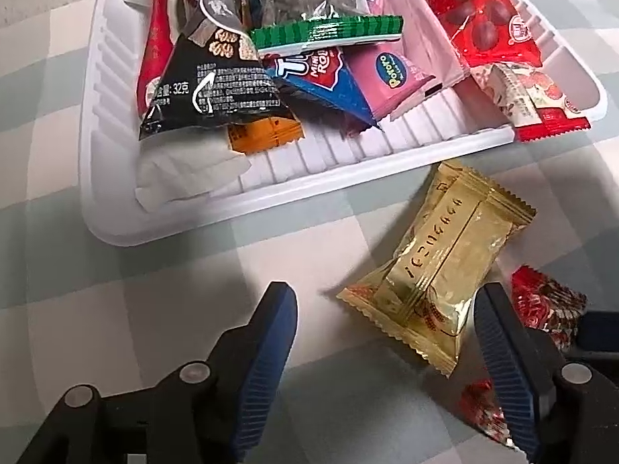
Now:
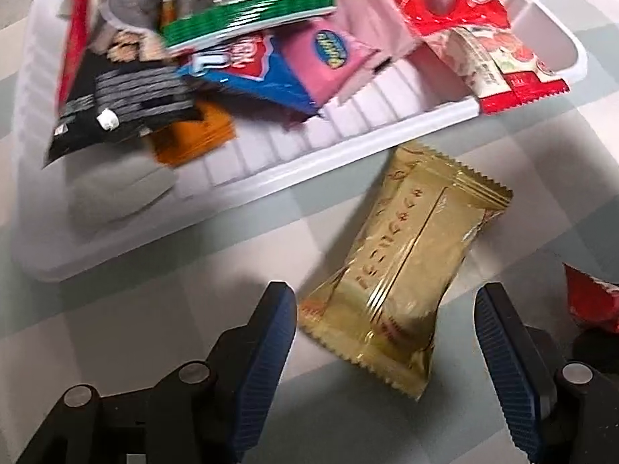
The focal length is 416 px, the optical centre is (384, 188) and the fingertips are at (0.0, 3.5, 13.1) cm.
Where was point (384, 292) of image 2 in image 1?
[427, 282]
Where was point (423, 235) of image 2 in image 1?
[461, 239]
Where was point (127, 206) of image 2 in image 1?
[195, 187]
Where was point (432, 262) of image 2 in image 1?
[468, 262]
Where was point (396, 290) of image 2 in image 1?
[437, 281]
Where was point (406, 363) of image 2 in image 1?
[439, 345]
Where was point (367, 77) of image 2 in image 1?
[420, 99]
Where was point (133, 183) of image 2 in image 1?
[206, 167]
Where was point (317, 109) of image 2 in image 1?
[376, 122]
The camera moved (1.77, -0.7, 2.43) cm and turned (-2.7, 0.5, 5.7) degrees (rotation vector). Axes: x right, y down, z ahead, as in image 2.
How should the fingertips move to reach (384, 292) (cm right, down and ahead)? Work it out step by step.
Match in image 1: (427, 282)
Lens distortion: small
Corrected for the turn = (427, 282) rotated by (2.7, -0.5, -5.7) degrees = (431, 257)
Shift in x = 431 − 384 = 47 px
Pixels from centre = 431 − 384 = 47 px
Depth = (focal length × move right − pixels from centre × move ahead) ÷ shift = (416 × 1.77 − 47 × 2.43) ÷ 47 = (736.32 − 114.21) ÷ 47 = 622.11 ÷ 47 = 13.2 cm
Right of the camera = (x − centre x) × depth ÷ focal length = (384 − 384) × 13.2 ÷ 416 = 0.0 cm
Down from the camera = (y − centre y) × depth ÷ focal length = (292 − 188) × 13.2 ÷ 416 = 3.3 cm
Offset = (right, down, depth) − fingertips = (0.0, 3.3, 13.2) − (0.0, 3.5, 13.1) = (0.0, -0.2, 0.1) cm
Is that point where the fingertips would close? yes
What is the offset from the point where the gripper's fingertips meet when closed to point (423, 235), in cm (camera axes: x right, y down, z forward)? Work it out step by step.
Match in image 1: (461, 239)
Lens distortion: small
Corrected for the turn = (461, 239) rotated by (2.7, -0.5, -5.7) degrees = (461, 212)
Shift in x = 461 − 423 = 38 px
Pixels from centre = 461 − 384 = 77 px
Depth = (focal length × move right − pixels from centre × move ahead) ÷ shift = (416 × 1.77 − 77 × 2.43) ÷ 38 = (736.32 − 187.11) ÷ 38 = 549.21 ÷ 38 = 14.5 cm
Right of the camera = (x − centre x) × depth ÷ focal length = (423 − 384) × 14.5 ÷ 416 = 1.4 cm
Down from the camera = (y − centre y) × depth ÷ focal length = (235 − 188) × 14.5 ÷ 416 = 1.6 cm
Offset = (right, down, depth) − fingertips = (1.4, 1.6, 14.5) − (0.0, 3.5, 13.1) = (1.4, -1.9, 1.4) cm
Is that point where the fingertips would close? no
